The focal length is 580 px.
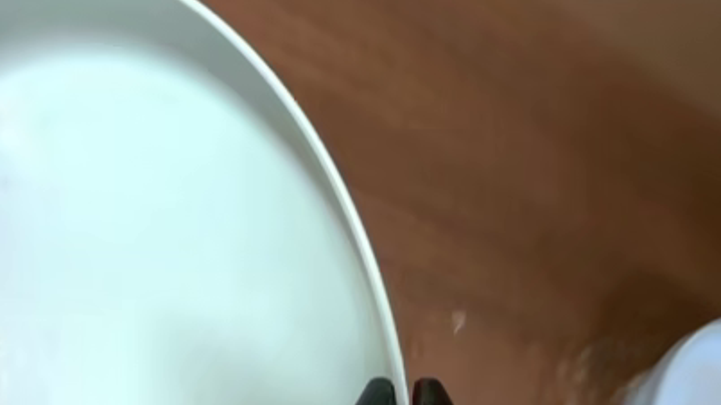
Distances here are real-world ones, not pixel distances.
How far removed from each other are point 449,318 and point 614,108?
10.44 inches

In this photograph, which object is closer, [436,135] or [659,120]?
[436,135]

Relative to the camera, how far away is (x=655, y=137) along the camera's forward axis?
50.5 cm

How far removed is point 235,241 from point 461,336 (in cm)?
25.7

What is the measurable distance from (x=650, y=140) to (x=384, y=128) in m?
0.276

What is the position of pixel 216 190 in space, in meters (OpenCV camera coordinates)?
(-0.028, -0.002, 0.116)

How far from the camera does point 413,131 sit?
0.377 metres

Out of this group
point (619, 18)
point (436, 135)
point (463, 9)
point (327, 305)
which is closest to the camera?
point (327, 305)

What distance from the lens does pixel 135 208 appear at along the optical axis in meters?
0.121

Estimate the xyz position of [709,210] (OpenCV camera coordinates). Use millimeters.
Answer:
(321, 8, 510)

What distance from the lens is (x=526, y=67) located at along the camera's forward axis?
448mm

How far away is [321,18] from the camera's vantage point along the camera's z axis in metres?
0.369

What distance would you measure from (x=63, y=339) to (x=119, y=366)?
0.53 inches

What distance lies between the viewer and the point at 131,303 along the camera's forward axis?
0.121m

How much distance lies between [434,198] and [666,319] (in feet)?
0.736

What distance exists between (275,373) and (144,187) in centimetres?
4.5

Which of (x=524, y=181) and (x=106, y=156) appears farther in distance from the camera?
(x=524, y=181)

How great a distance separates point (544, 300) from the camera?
1.266 feet

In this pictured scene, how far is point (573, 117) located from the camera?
1.502ft

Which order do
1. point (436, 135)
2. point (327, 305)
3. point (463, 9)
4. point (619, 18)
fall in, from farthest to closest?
point (619, 18)
point (463, 9)
point (436, 135)
point (327, 305)

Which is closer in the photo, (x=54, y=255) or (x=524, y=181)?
(x=54, y=255)

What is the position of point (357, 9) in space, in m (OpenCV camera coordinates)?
(-0.001, -0.128, 0.386)

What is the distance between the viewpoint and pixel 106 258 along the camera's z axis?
0.401 feet
